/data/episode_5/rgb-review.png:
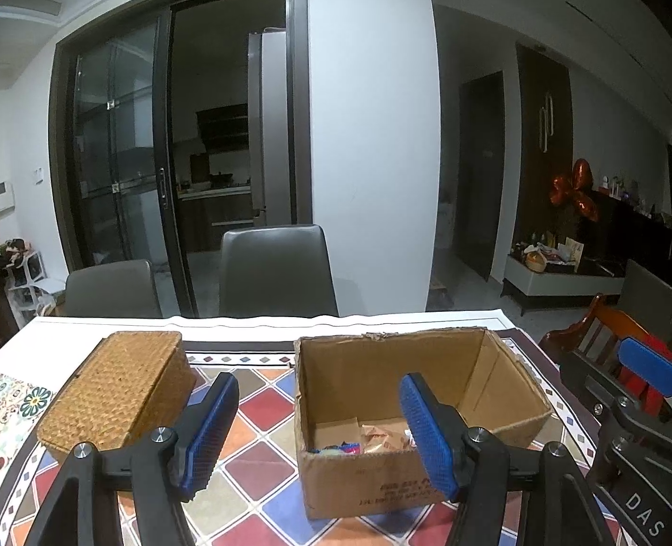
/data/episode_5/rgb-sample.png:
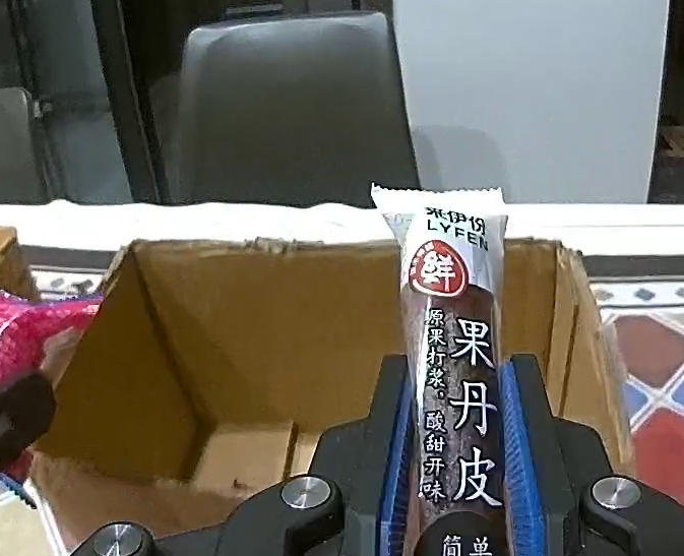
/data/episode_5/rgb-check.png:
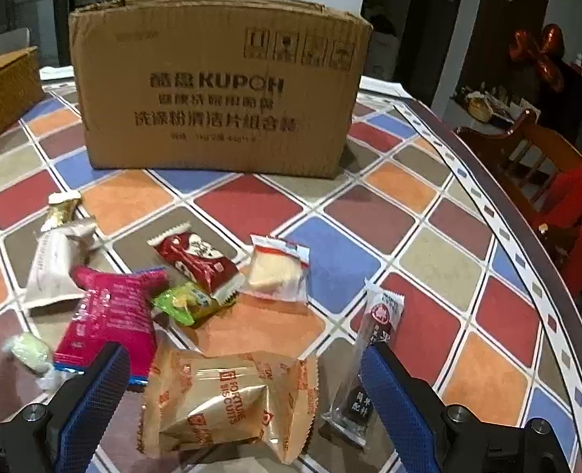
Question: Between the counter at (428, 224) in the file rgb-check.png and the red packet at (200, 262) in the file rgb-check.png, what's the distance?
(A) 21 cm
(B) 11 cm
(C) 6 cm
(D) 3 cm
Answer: (A)

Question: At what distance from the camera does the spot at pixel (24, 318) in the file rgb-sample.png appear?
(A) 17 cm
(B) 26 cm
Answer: (A)

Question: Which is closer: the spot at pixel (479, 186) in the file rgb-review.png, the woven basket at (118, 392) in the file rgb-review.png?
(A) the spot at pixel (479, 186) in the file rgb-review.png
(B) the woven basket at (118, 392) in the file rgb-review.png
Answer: (B)

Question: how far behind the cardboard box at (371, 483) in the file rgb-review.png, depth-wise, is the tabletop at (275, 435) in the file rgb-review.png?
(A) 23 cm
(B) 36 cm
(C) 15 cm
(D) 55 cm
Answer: (C)

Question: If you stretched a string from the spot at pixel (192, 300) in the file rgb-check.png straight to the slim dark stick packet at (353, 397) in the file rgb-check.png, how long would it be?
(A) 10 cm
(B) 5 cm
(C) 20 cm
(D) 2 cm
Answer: (A)

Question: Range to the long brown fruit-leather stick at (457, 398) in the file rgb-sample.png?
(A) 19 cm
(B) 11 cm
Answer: (B)

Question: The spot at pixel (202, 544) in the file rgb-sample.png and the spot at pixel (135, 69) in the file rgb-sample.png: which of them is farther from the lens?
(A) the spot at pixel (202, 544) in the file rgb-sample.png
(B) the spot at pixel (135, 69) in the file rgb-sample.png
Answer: (B)

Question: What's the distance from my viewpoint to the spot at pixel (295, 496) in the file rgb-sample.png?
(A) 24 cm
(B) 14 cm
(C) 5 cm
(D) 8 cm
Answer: (D)

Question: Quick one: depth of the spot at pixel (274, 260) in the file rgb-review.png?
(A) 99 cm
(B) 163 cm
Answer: (A)

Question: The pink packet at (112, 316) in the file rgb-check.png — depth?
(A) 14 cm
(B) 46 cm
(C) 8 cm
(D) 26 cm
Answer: (A)

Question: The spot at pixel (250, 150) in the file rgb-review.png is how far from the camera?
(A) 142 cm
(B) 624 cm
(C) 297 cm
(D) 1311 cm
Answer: (A)

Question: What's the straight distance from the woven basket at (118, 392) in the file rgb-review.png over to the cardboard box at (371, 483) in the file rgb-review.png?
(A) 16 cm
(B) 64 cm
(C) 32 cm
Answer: (C)

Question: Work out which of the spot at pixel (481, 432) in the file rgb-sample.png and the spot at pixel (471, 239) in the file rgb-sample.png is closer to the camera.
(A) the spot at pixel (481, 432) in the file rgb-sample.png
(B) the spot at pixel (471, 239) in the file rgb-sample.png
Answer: (A)

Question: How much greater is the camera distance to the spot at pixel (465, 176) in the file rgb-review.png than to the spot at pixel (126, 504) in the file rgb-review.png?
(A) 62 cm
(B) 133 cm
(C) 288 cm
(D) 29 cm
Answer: (C)

